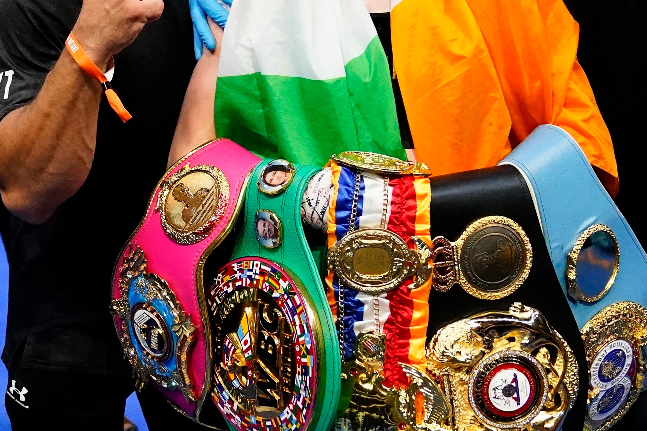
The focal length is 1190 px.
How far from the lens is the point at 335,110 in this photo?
1.42 meters

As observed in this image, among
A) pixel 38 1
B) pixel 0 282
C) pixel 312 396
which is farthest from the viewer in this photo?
pixel 0 282

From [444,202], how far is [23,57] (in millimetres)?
636

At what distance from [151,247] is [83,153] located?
6.6 inches

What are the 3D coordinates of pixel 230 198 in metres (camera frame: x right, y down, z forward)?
(-0.10, -0.02, 1.34)

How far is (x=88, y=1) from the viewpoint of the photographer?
1.44 meters

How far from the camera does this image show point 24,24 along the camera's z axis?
160 centimetres

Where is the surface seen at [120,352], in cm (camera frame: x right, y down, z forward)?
(-30, 20, 173)

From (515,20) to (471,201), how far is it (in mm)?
289

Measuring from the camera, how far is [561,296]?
1.37 m

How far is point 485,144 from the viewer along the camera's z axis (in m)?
1.47

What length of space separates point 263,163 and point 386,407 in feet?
0.99

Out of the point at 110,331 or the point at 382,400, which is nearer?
the point at 382,400

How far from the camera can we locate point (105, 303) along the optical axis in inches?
67.6

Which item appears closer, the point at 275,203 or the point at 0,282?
the point at 275,203

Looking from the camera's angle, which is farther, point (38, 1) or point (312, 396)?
point (38, 1)

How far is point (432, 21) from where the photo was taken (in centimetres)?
144

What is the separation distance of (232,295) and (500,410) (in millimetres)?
316

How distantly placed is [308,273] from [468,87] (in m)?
0.32

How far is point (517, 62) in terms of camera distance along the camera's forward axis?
1.48 metres

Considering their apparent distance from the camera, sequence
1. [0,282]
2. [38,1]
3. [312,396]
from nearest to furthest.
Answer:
[312,396] < [38,1] < [0,282]

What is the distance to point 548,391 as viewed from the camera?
1.36m

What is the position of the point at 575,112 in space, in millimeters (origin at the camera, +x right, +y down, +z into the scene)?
(307, -127, 1490)
